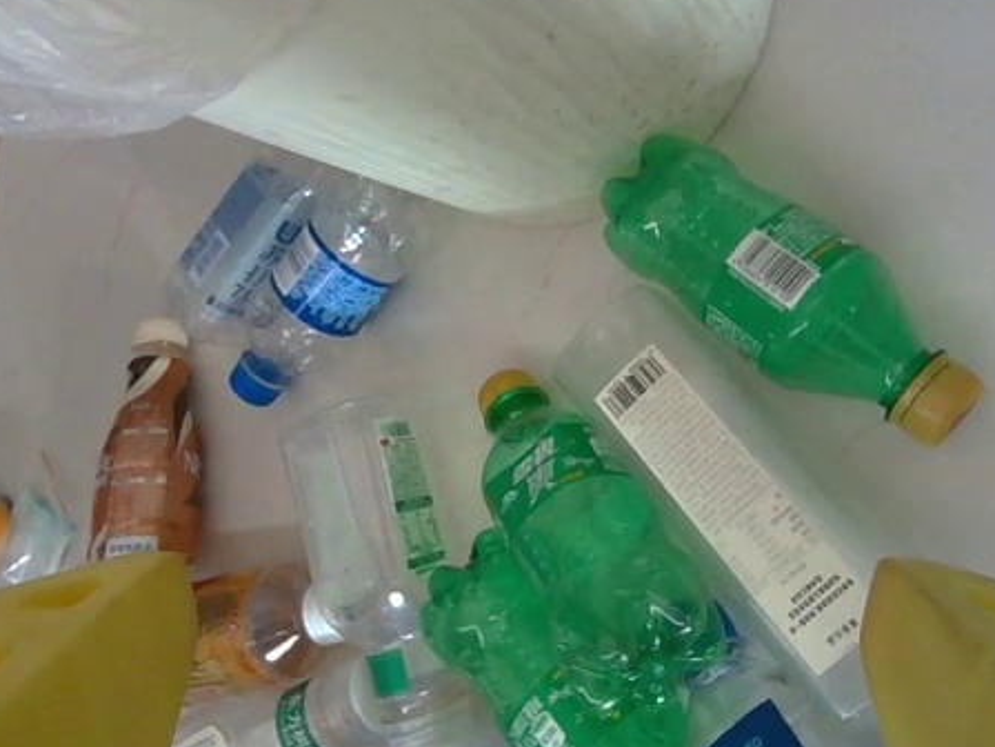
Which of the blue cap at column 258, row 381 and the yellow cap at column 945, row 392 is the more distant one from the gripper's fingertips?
The blue cap.
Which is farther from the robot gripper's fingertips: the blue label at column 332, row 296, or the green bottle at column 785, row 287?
The blue label.
